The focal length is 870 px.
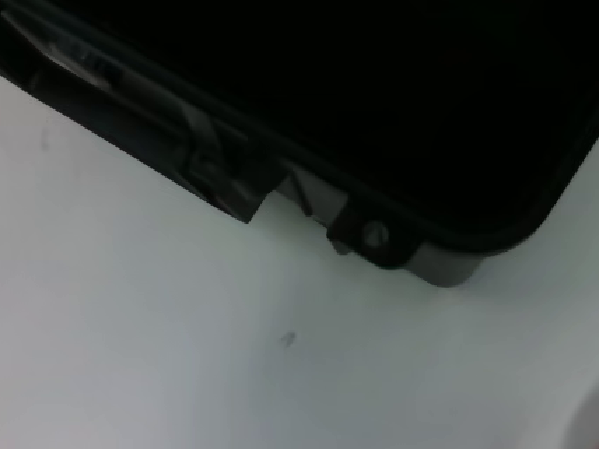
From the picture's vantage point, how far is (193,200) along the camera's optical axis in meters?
0.298

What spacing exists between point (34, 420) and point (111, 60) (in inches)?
5.44

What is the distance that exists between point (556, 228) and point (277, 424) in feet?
0.362

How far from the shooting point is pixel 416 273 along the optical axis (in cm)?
28.2

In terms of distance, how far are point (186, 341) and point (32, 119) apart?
0.331ft

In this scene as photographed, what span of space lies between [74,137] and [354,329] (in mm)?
121

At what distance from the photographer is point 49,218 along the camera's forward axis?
30.2cm

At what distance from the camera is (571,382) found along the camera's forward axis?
28.4 cm

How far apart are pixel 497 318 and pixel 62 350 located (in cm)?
14.5

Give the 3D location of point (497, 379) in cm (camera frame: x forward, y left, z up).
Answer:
(28.4, -6.3, -5.0)

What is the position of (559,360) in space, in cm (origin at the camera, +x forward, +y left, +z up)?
(28.5, -8.2, -4.3)

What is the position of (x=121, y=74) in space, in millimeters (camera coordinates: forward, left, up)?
(240, 50, 42)

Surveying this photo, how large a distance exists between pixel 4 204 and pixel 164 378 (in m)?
0.086

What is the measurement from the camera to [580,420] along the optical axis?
0.282 m

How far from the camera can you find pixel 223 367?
28.6 centimetres

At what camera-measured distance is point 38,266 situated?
29.8 cm

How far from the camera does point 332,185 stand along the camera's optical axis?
201 millimetres

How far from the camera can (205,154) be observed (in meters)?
0.238
